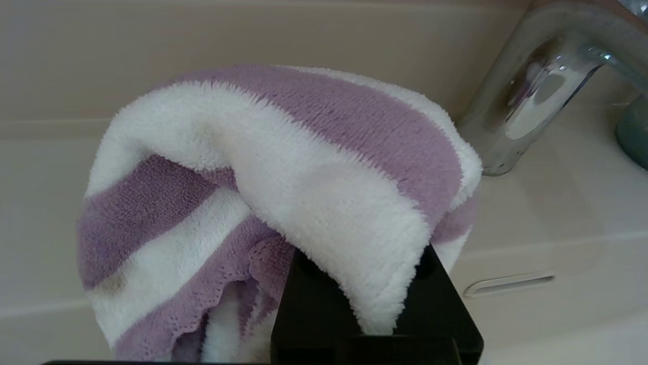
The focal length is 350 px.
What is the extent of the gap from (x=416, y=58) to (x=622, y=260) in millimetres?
207

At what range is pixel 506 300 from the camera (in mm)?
234

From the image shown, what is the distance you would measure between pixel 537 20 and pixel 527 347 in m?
0.23

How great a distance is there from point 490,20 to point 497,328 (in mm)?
212

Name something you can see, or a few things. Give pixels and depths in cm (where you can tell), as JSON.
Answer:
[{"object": "towel", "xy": [278, 205]}, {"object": "single chrome tap", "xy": [536, 93], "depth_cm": 19.7}]

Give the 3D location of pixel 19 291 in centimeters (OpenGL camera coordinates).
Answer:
(-16.6, -5.9, -18.5)

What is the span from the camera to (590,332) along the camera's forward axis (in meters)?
0.27

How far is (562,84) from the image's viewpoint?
0.19 meters

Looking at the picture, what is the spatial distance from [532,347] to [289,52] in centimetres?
28.6

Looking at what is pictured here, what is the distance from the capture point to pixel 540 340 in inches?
10.44

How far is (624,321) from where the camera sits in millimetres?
276

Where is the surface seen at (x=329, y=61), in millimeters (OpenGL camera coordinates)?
(4, 85, -247)

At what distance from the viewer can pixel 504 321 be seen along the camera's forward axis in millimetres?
245

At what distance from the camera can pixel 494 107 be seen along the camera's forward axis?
0.21 m

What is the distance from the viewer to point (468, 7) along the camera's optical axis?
0.23 meters
